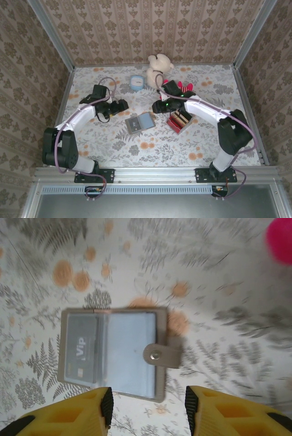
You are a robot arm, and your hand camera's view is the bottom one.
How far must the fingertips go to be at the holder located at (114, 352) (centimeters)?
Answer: 13.0
